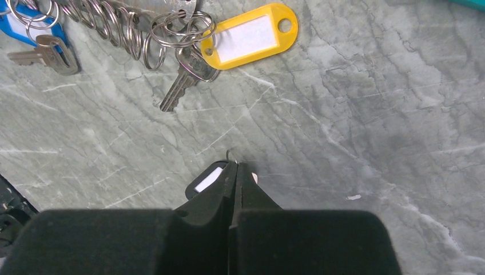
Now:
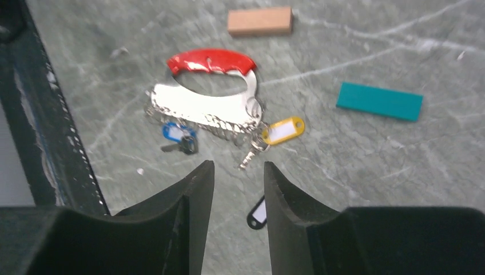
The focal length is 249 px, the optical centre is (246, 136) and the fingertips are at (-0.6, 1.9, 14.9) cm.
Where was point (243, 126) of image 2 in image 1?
[159, 23]
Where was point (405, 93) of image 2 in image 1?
out of view
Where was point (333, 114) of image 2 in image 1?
[375, 3]
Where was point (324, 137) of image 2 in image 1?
[339, 60]
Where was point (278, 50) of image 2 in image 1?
out of view
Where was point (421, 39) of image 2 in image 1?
out of view
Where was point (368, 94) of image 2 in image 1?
out of view
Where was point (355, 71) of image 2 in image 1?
out of view
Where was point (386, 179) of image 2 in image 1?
[442, 155]
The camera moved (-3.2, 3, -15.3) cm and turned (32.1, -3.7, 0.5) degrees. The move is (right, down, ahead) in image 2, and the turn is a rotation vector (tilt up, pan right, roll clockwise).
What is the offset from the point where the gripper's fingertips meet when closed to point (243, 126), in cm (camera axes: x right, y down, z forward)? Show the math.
Match in image 1: (159, 23)
Lens distortion: small
Corrected for the turn = (159, 23) rotated by (-32.1, 3.7, -0.5) degrees = (183, 171)
Disparity in x = 183 − 243 = -60 px
Pixels from centre = 183 − 246 = -63 px
Depth = (focal length × move right − pixels from centre × move ahead) / disparity = (249 × (-3.2) − (-63) × (-15.3)) / (-60) = (-796.8 − 963.9) / (-60) = -1760.7 / (-60) = 29.3 cm
Right of the camera = (x − centre x) × depth / focal length = (243 − 246) × 29.3 / 249 = -0.4 cm
Down from the camera = (y − centre y) × depth / focal length = (126 − 136) × 29.3 / 249 = -1.2 cm
Offset = (right, down, depth) − fingertips = (-0.4, -1.2, 29.3) − (-0.6, 1.9, 14.9) = (0.2, -3.1, 14.4) cm
Between the fingers? no
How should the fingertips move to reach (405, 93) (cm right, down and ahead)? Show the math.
Match in image 1: out of view, so can't triangulate
Depth by eye ≈ 23.8 cm
Right of the camera = (x − centre x) × depth / focal length = (405 − 246) × 23.8 / 249 = 15.2 cm
Down from the camera = (y − centre y) × depth / focal length = (93 − 136) × 23.8 / 249 = -4.1 cm
Offset = (right, down, depth) − fingertips = (15.2, -4.1, 23.8) − (-0.6, 1.9, 14.9) = (15.8, -6.0, 8.9) cm
Between the fingers? no
